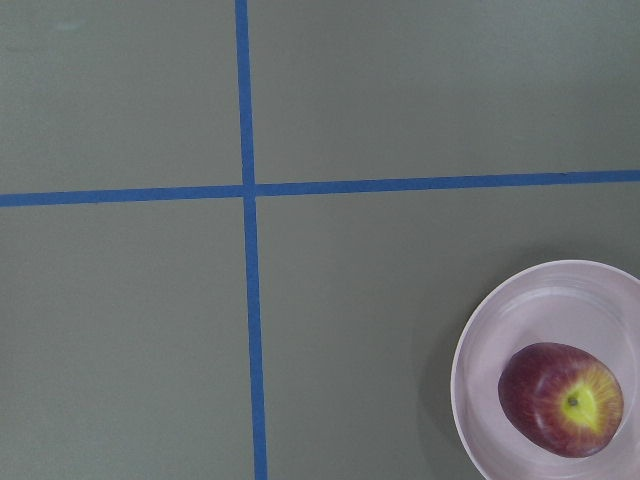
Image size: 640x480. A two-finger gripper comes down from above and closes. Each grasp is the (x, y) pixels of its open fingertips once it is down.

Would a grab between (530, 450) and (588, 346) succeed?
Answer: Yes

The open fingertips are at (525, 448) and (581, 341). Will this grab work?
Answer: Yes

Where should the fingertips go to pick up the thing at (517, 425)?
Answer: [[528, 450], [579, 339]]

